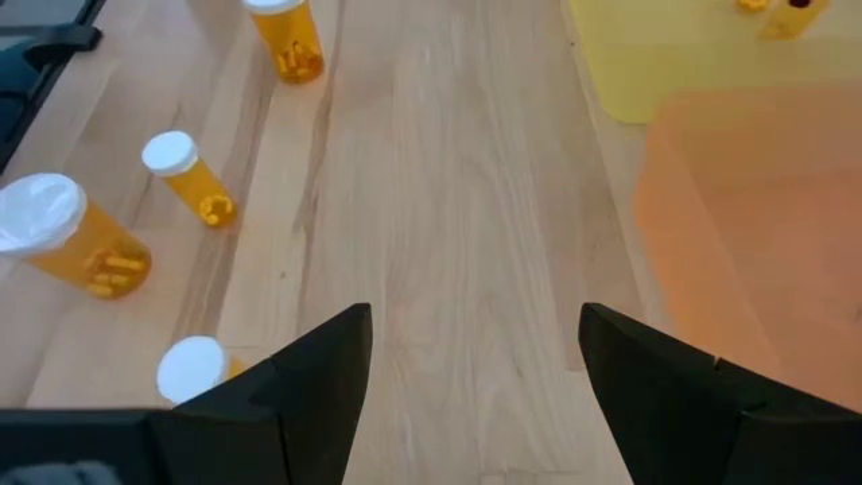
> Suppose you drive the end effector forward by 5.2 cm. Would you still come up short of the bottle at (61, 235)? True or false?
true
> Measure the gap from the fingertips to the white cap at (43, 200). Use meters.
The distance from the fingertips to the white cap at (43, 200) is 0.227 m.
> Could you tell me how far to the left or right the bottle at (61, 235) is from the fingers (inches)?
The left-right offset of the bottle at (61, 235) with respect to the end effector is 7.3 in left.
